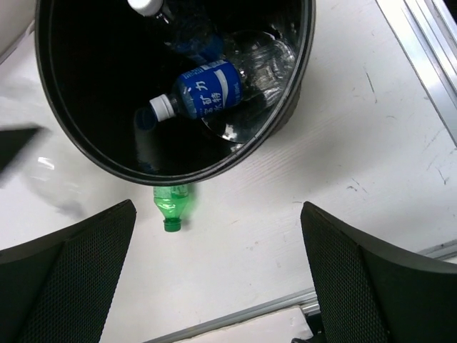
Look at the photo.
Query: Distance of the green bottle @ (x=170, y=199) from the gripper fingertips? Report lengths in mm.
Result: 344
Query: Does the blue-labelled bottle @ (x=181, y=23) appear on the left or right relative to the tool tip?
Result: left
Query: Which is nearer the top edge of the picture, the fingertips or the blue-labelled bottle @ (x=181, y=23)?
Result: the blue-labelled bottle @ (x=181, y=23)
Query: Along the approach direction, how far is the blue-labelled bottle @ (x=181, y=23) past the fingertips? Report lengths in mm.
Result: 235
